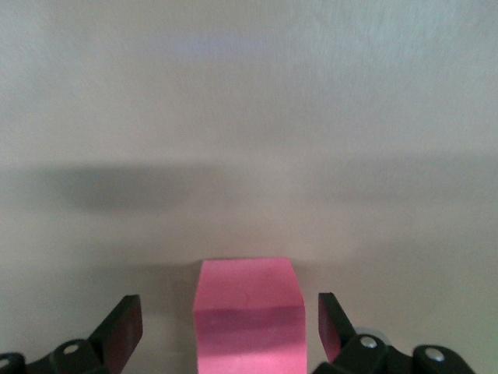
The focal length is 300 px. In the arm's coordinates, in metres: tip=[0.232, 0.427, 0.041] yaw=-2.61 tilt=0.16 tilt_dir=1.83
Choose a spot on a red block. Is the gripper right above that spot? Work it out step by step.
Red block: at (247, 304)
Where the gripper would land: (230, 298)
Gap right in the image ≈ 0.010 m
Gap up in the image ≈ 0.005 m
Image right, in the arm's axes = (cos(yaw), sin(yaw)) = (cos(-2.61), sin(-2.61)) = (-0.862, -0.507)
Image up, in the arm's axes = (-sin(yaw), cos(yaw)) = (0.507, -0.862)
Move = gap right × image right + gap up × image up = 0.010 × (-0.862, -0.507) + 0.005 × (0.507, -0.862) = (-0.006, -0.009) m
Goal = tip + move = (0.232, 0.427) + (-0.006, -0.009) = (0.226, 0.418) m
Distance to move = √((-0.006)² + (-0.009)²) = 0.011 m
Lined up (within 0.02 m)? 0.011 < 0.02, so yes
